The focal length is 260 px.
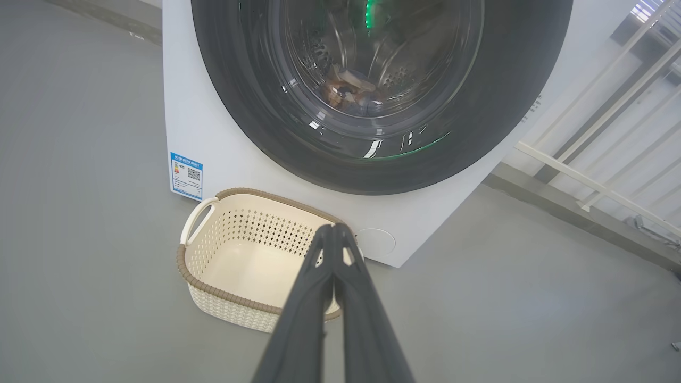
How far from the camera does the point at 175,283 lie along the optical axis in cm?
46.0

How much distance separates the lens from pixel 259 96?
386 mm

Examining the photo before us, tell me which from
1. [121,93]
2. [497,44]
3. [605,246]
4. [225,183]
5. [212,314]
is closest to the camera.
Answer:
[497,44]

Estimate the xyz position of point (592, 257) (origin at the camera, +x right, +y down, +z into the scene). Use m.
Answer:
(1.171, 0.332, 1.154)

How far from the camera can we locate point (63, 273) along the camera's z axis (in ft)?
1.312

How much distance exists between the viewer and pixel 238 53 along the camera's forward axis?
35.2 cm

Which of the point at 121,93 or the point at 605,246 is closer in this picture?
the point at 121,93

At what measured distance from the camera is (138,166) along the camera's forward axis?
0.599 metres

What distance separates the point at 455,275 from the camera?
0.731 m

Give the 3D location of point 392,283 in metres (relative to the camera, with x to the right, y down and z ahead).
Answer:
(0.124, 0.239, 0.628)

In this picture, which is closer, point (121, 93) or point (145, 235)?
point (145, 235)

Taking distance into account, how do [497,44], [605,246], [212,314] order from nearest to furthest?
[497,44], [212,314], [605,246]

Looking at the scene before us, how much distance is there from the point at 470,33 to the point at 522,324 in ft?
2.462

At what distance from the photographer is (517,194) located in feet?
4.389

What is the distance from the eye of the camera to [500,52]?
324 millimetres

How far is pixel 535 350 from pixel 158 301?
0.864 m

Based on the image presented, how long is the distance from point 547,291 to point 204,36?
1149 mm

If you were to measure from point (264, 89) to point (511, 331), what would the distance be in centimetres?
81.0

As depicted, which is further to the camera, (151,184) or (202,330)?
(151,184)

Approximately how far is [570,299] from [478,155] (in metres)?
0.860

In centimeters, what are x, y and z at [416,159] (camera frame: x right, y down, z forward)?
(12.1, -4.3, 41.5)

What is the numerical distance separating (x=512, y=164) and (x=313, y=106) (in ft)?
4.778

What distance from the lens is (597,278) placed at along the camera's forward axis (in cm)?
102.4
